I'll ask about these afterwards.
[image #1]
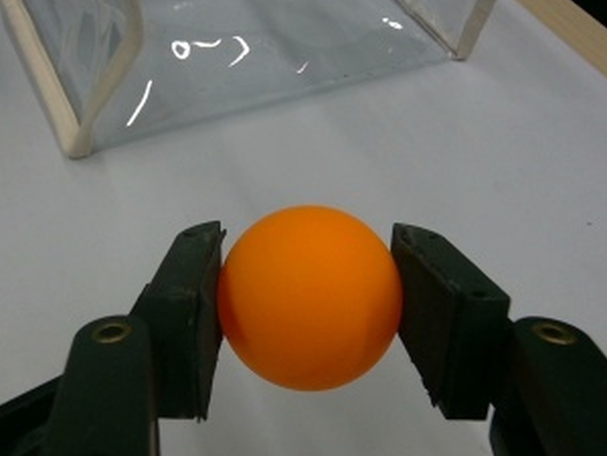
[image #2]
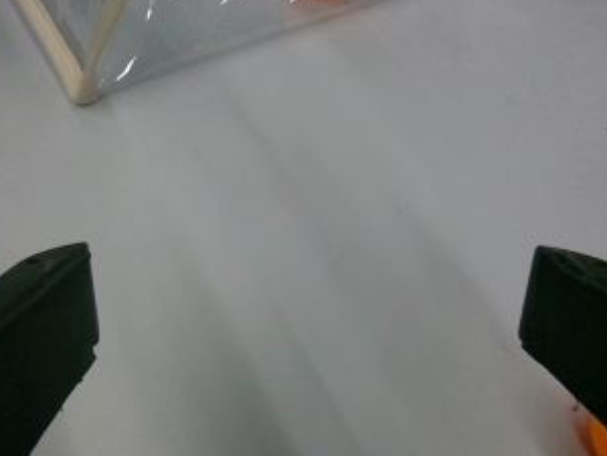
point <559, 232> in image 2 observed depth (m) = 0.197
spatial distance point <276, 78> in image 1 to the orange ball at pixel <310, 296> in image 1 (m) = 0.197
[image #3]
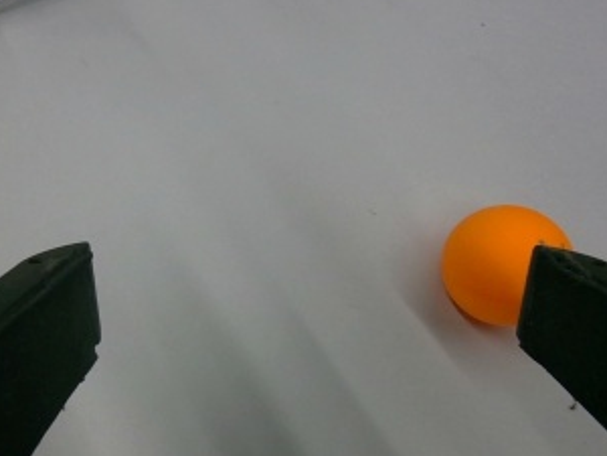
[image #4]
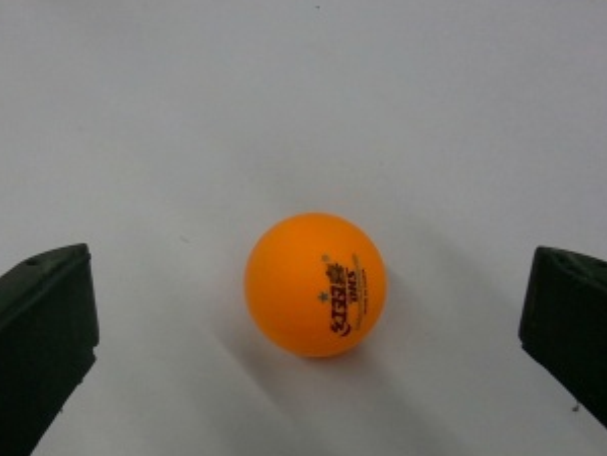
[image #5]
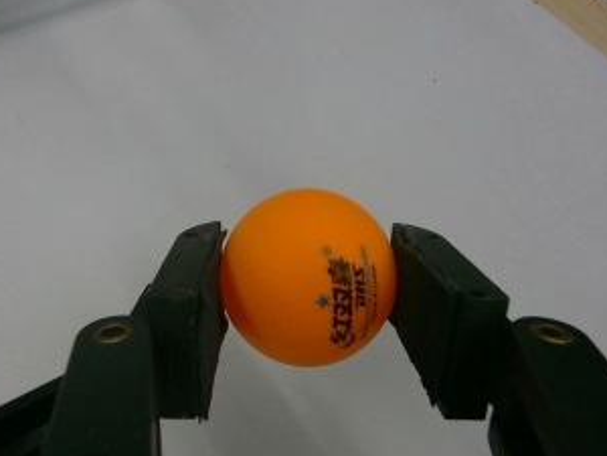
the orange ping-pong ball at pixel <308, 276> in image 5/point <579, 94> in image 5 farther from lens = point <579, 94> in image 5
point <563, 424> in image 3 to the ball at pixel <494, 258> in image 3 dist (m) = 0.063
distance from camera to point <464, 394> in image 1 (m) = 0.076
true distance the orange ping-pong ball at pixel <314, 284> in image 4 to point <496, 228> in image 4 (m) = 0.088
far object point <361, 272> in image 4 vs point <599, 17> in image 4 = point <599, 17> in image 4
